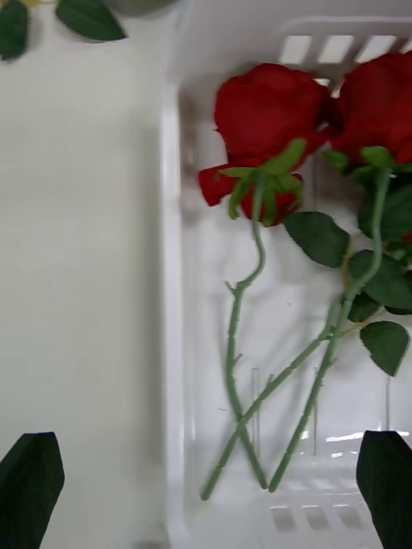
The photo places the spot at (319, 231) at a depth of 238 millimeters.
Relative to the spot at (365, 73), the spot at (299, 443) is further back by 76 millimeters.
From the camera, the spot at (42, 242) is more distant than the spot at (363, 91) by 82 millimeters.
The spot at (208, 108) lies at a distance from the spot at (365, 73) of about 110 millimeters.
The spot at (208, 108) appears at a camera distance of 256 millimeters.
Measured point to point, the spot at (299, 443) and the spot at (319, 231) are 171 millimeters apart.
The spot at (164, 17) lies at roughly 274 millimeters from the camera.
